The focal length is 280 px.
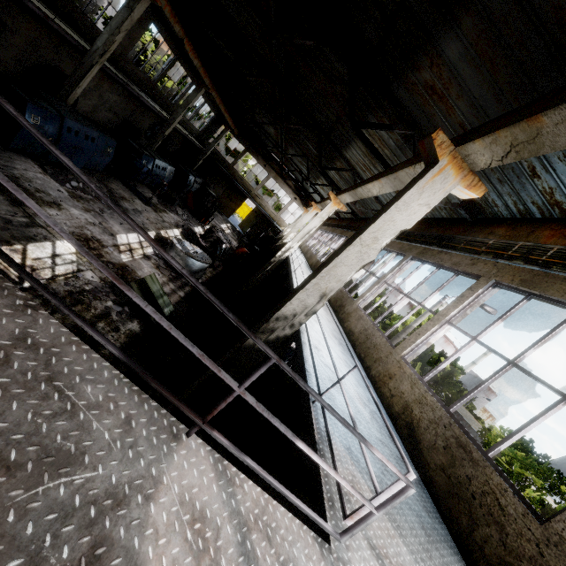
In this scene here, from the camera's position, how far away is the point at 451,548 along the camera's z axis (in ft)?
10.5

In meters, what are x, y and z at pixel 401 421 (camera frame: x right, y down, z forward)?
(2.19, 2.55, 5.21)

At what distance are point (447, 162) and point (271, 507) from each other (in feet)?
16.0

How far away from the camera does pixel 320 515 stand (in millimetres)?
1978

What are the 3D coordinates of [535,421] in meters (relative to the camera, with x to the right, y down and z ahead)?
(3.34, 1.83, 3.75)

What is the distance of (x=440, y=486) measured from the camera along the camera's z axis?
3.93 m

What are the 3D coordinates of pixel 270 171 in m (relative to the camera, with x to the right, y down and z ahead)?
(-1.58, -13.77, 34.84)

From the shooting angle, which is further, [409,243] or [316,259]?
[316,259]

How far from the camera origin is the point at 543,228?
6.22 metres

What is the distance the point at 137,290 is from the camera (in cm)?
851

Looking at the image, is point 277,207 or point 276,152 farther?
point 277,207

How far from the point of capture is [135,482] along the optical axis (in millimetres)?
1160

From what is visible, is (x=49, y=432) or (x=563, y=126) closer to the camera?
(x=49, y=432)

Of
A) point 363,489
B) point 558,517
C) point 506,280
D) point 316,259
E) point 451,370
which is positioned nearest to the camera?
point 363,489

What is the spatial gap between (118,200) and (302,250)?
2165cm

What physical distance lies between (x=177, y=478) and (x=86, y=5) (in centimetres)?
2115

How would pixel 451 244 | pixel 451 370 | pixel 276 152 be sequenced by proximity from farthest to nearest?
pixel 276 152 > pixel 451 370 > pixel 451 244

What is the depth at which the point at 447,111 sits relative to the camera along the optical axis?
6.51 m

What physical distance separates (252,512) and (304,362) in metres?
2.56

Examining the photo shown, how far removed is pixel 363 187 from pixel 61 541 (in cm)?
1001

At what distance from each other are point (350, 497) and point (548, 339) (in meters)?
4.31

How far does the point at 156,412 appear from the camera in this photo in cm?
149

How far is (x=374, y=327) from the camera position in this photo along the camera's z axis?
27.5 feet
